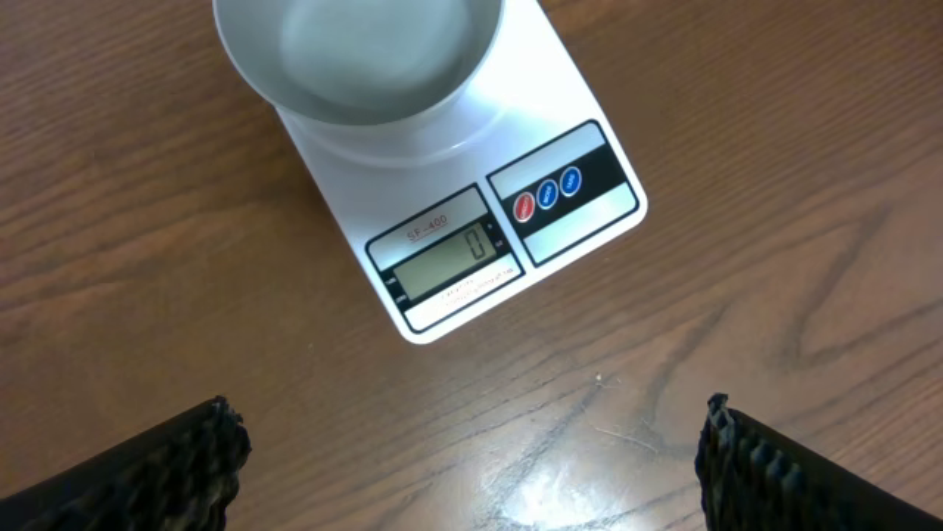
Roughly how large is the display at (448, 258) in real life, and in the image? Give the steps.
Physical size ≈ 5.1 cm
Edges: (400, 285), (487, 238)
Size in the image = √((487 − 400)² + (285 − 238)²) = 99 px
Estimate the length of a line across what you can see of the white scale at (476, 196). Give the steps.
Physical size ≈ 15.0 cm
Edges: (343, 233), (593, 97)
Size in the image = √((593 − 343)² + (233 − 97)²) = 285 px
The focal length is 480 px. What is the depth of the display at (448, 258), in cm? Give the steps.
Distance = focal length × physical size ÷ size in the image = 480 × 5.1 ÷ 99 = 24.7 cm
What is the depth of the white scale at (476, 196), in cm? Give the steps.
Distance = focal length × physical size ÷ size in the image = 480 × 15.0 ÷ 285 = 25.3 cm
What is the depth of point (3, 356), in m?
0.258
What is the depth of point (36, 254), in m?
0.263
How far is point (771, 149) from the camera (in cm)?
27.9
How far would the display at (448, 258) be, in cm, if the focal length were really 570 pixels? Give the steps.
Distance = focal length × physical size ÷ size in the image = 570 × 5.1 ÷ 99 = 29.4 cm
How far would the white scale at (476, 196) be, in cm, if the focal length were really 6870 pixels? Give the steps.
Distance = focal length × physical size ÷ size in the image = 6870 × 15.0 ÷ 285 = 361.6 cm
